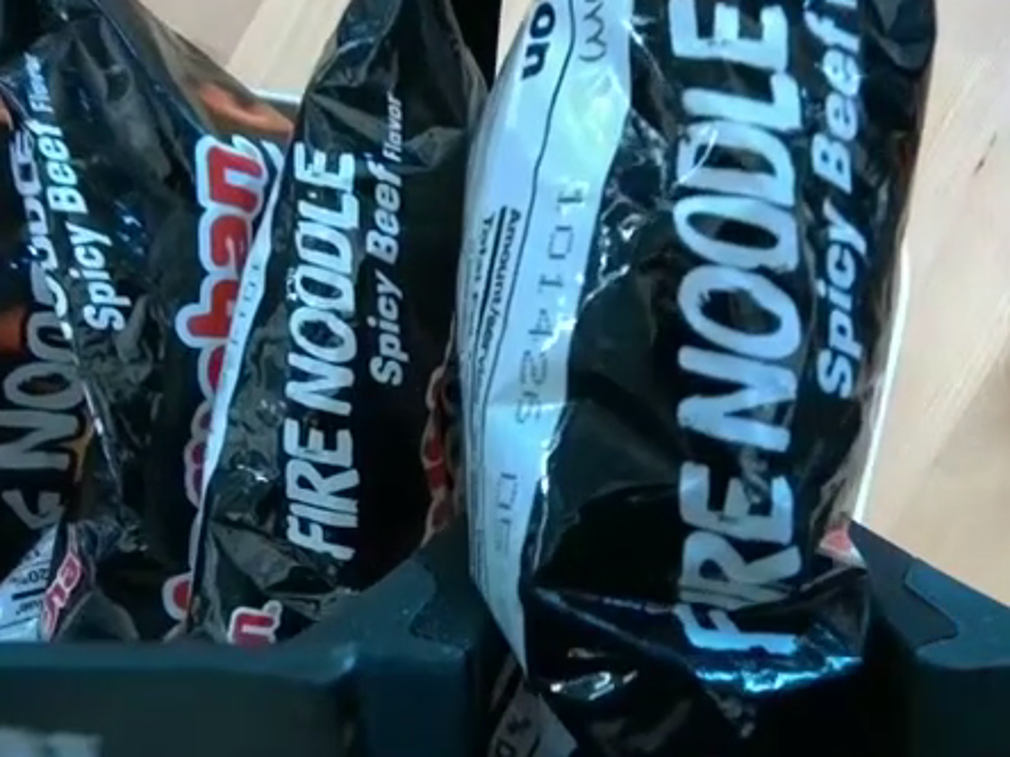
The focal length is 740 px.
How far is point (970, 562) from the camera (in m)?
0.22
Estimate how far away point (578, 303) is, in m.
0.06
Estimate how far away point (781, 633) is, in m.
0.06
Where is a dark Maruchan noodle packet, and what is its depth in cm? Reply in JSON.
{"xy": [692, 153], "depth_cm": 5.9}
